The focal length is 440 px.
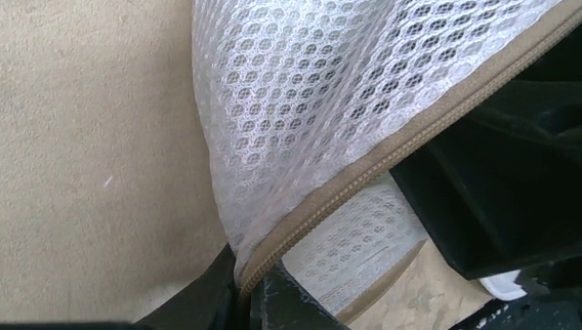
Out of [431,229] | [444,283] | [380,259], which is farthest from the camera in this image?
[444,283]

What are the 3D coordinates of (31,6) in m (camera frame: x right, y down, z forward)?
(-0.081, -0.049, 0.133)

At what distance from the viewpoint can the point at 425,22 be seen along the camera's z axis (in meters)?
0.10

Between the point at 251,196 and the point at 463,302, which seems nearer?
the point at 251,196

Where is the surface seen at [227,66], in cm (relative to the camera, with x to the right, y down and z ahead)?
(-1.7, -2.6, 11.8)

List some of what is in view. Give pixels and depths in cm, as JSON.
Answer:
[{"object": "bag", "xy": [326, 52], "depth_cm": 11.1}, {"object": "tan zipper", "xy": [449, 114], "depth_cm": 9.0}]

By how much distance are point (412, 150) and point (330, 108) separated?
2.2cm

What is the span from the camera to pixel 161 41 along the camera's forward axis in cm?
15.7

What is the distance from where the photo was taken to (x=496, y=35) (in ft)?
0.30

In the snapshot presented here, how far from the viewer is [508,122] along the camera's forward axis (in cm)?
9.6

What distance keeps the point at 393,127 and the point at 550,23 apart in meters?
0.04

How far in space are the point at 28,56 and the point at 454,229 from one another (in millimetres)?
141

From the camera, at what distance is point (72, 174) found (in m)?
0.14

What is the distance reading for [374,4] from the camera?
4.25 inches

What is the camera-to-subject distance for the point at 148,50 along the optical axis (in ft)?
0.51

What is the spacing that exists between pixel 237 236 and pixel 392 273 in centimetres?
13.4

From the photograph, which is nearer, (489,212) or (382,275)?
(489,212)

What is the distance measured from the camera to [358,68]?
100 mm
